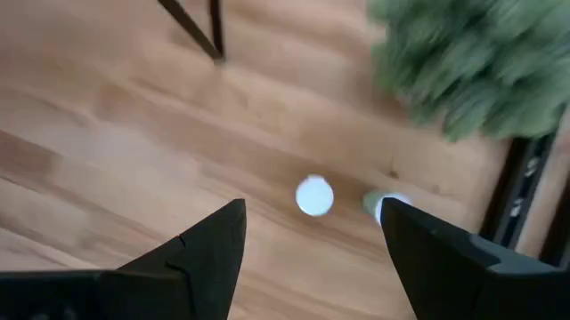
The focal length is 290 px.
State the distance between the gripper fingertips and the teal bottle at pixel <371, 203>. No need to be exact.
0.17 m
am I lined up on the white cap at pixel <313, 196> to within 0.02 m
nope
how far forward along the gripper's axis is the white cap at pixel <313, 196> relative to the finger tips
No need to be exact.
0.09 m
